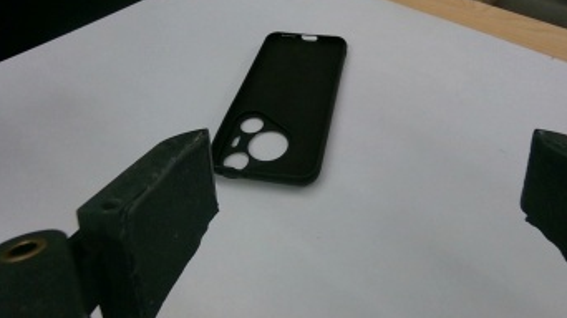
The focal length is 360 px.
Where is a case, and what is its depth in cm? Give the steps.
Location: (284, 101)
Endpoints: (235, 96), (331, 117)
Span in the image = sqrt((331 - 235)^2 + (117 - 96)^2) = 98 px
Real span ≈ 8.2 cm
Distance from the camera = focal length * real span / span in the image = 360 * 8.2 / 98 = 30.1 cm
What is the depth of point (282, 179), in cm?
23.9
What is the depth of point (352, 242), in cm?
21.2
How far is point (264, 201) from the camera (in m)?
0.232
